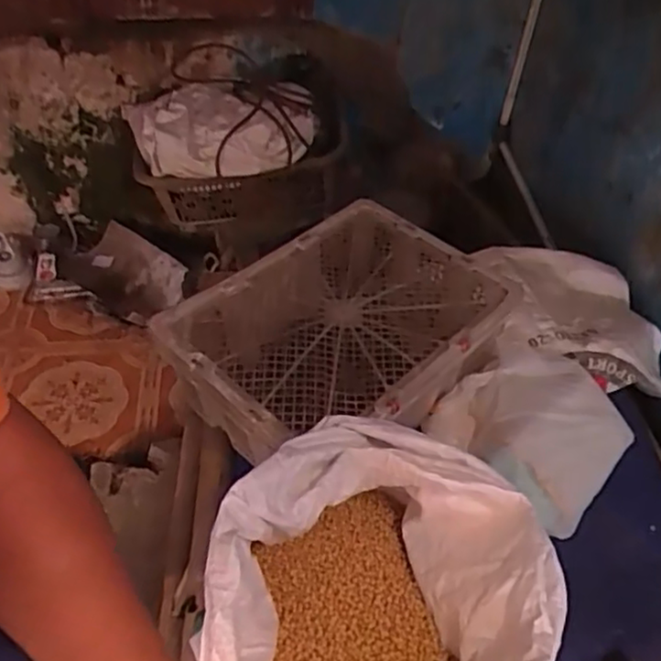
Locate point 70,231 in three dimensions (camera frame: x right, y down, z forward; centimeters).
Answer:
(-80.0, -30.5, 205.9)

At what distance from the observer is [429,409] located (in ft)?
3.65

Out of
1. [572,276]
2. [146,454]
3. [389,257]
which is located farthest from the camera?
[146,454]

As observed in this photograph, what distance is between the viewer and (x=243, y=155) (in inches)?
61.53

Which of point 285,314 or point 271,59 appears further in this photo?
point 271,59

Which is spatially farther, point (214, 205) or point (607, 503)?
point (214, 205)

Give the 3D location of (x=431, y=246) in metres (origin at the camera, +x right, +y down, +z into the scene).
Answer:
(0.171, -0.142, 1.135)

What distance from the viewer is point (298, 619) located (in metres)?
0.75

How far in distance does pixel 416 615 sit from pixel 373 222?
65.6cm

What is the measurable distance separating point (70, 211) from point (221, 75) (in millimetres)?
672

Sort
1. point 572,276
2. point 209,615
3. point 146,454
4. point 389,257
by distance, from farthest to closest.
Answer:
point 146,454, point 572,276, point 389,257, point 209,615

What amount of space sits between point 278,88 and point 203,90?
0.592ft

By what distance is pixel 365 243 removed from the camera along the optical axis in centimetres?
118.3

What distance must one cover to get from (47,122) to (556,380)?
1.45 m

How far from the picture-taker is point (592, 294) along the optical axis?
131.2 centimetres

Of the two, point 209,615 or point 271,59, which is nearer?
point 209,615

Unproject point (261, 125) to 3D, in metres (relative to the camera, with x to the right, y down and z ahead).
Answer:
(-0.160, -0.473, 1.548)

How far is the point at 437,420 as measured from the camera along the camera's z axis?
1102 mm

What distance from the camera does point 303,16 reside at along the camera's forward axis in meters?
1.76

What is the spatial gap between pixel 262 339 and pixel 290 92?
812 mm

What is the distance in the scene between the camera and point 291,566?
80.7 centimetres

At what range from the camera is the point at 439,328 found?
1.03 metres

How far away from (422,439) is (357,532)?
0.16 meters
